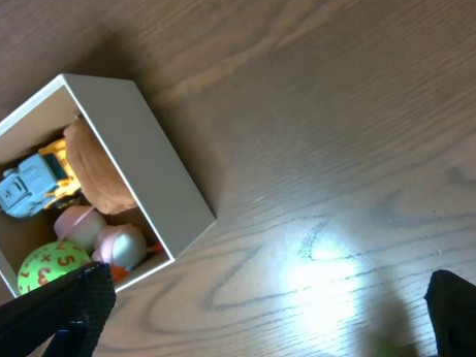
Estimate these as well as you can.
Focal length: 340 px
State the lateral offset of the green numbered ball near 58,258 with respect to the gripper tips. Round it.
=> 21 cm left
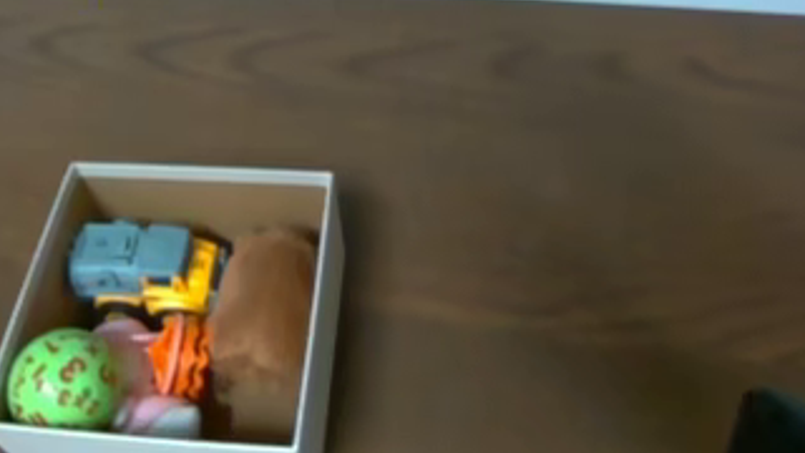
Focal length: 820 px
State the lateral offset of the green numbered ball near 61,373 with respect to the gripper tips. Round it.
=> 16 cm left
